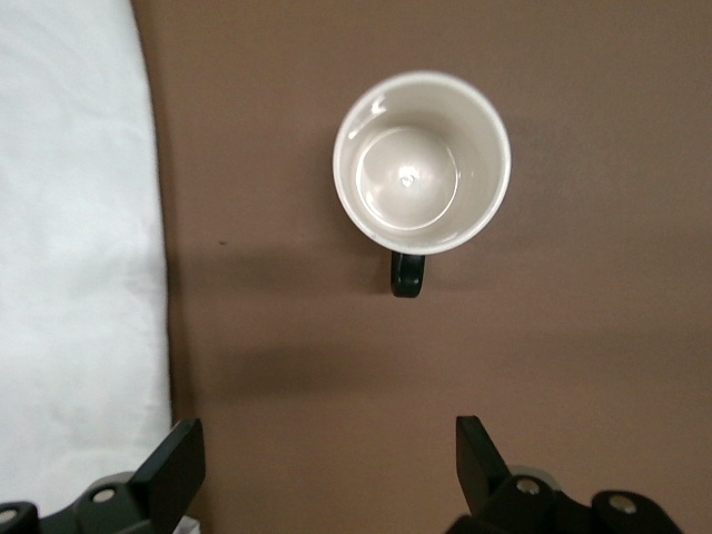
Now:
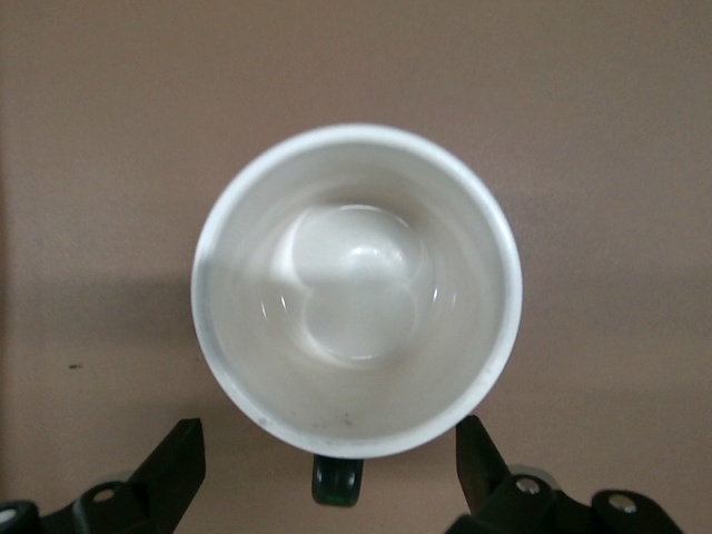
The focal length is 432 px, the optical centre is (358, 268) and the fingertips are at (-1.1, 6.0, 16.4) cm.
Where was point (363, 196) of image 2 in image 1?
[409, 121]
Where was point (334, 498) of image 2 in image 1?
[406, 290]
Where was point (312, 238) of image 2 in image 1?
[376, 151]
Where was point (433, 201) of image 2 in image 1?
[458, 120]
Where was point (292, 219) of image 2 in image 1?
[365, 138]
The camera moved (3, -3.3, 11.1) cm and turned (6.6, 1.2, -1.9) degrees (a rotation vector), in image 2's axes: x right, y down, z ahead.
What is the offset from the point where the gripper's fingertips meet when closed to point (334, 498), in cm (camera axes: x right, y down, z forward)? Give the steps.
In image 1: (406, 290)
Lens distortion: small
Without the rotation = (406, 290) rotated by (-6.6, -1.2, 1.9) degrees = (396, 342)
Shift in y = 342 - 498 = -156 px
Pixels from centre = 342 - 268 = 74 px
Depth = (focal length × move down - pixels from centre × move ahead) / shift = (432 × (-3.3) - 74 × 11.1) / (-156) = (-1425.6 - 821.4) / (-156) = -2247 / (-156) = 14.4 cm
Right of the camera = (x - centre x) × depth / focal length = (334 - 358) × 14.4 / 432 = -0.8 cm
Down from the camera = (y - centre y) × depth / focal length = (498 - 268) × 14.4 / 432 = 7.7 cm
Offset = (right, down, depth) - fingertips = (-0.8, 7.7, 14.4) - (-1.1, 6.0, 16.4) = (0.3, 1.7, -2.0) cm
Between the fingers? maybe
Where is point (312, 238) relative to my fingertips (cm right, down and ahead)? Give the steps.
In image 1: (376, 151)
Lens distortion: small
Without the rotation = (376, 151) rotated by (-6.6, -1.2, 1.9) degrees = (370, 204)
Shift in x = 370 - 312 = 58 px
Pixels from centre = 370 - 358 = 12 px
Depth = (focal length × move right - pixels from centre × move ahead) / shift = (432 × 3 - 12 × 11.1) / 58 = (1296 - 133.2) / 58 = 1162.8 / 58 = 20.0 cm
Right of the camera = (x - centre x) × depth / focal length = (312 - 358) × 20.0 / 432 = -2.1 cm
Down from the camera = (y - centre y) × depth / focal length = (238 - 268) × 20.0 / 432 = -1.4 cm
Offset = (right, down, depth) - fingertips = (-2.1, -1.4, 20.0) - (-1.1, 6.0, 16.4) = (-1.0, -7.4, 3.6) cm
Between the fingers? no
